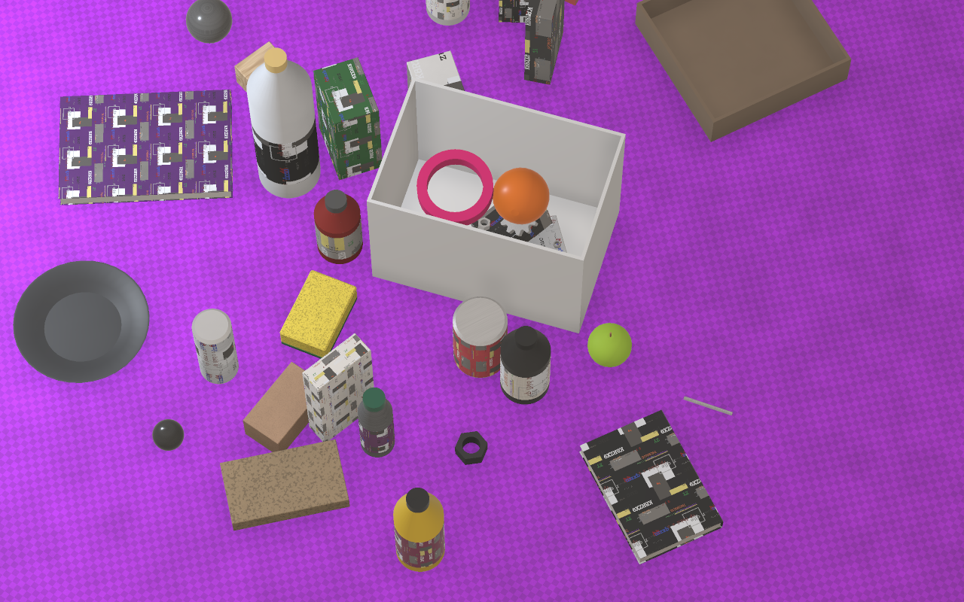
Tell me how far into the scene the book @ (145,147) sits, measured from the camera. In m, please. Around 4.18 m
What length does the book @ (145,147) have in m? Around 0.24 m
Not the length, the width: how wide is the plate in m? Around 0.19 m
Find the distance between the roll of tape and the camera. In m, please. Around 3.99 m
